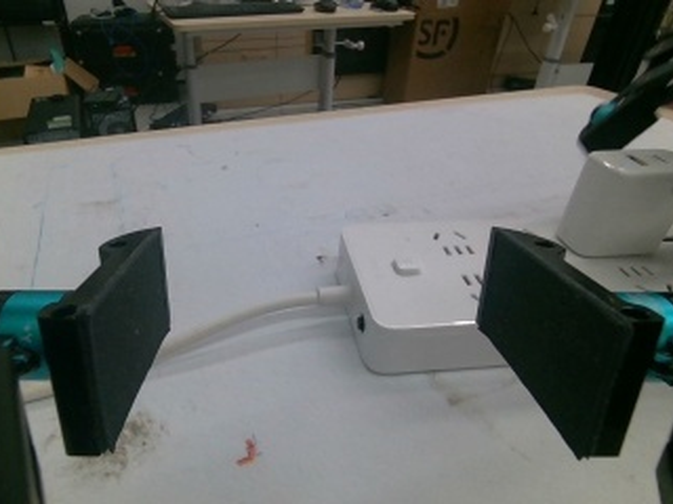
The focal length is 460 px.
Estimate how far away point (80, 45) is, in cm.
246.4
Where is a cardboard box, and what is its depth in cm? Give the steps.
Pixel: (442, 47)
Edge pixels: (390, 51), (495, 51)
Size in pixels = 495 − 390 = 105 px
Actual size ≈ 59.3 cm
Depth = focal length × actual size / size in pixels = 460 × 59.3 / 105 = 259.8 cm
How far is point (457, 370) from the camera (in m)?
0.216
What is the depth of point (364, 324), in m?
0.212
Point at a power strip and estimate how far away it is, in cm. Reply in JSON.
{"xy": [413, 263], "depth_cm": 23.1}
